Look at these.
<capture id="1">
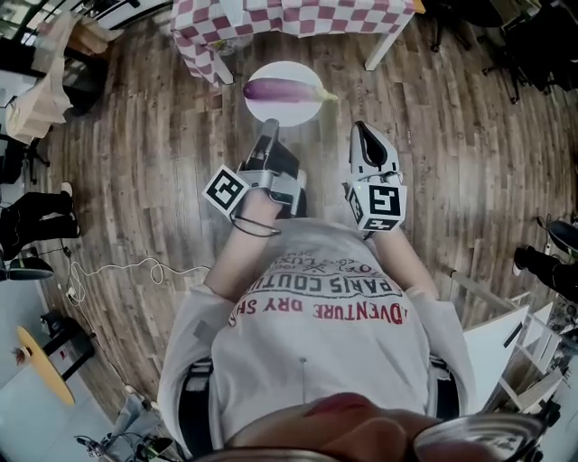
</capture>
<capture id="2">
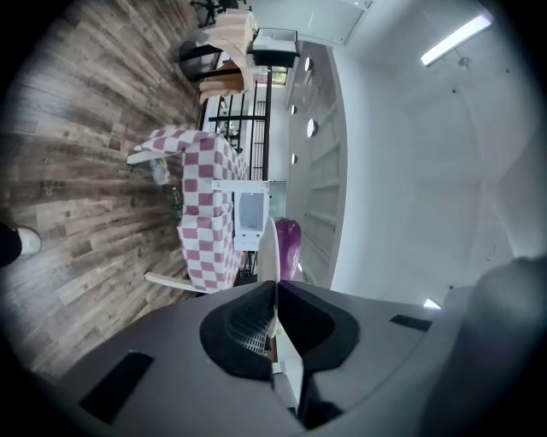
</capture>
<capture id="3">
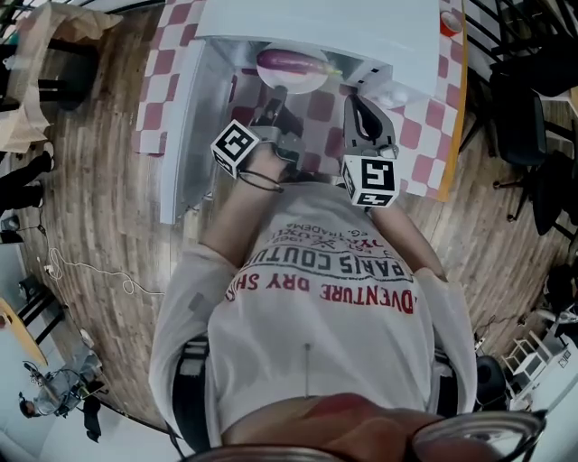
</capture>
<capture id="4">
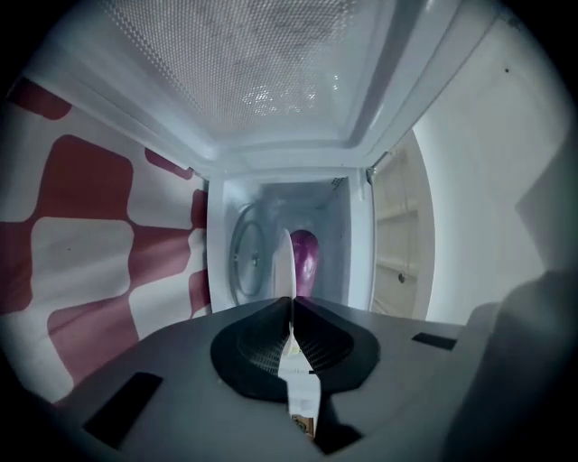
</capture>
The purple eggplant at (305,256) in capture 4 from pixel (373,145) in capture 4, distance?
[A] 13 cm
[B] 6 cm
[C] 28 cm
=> [A]
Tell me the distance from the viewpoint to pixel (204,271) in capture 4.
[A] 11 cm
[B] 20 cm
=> [B]
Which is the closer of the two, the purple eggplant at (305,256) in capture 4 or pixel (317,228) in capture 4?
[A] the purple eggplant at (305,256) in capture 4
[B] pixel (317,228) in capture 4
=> [A]
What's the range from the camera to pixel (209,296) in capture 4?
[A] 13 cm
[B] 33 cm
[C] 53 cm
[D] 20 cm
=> [D]
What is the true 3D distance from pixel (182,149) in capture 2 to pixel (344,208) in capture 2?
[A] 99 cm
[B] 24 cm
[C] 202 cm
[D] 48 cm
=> [C]
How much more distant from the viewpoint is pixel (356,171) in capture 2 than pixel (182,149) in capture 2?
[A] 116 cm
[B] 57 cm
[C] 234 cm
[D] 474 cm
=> [A]
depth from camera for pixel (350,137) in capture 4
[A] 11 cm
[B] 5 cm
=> [A]
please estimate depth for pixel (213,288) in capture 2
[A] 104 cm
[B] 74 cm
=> [B]
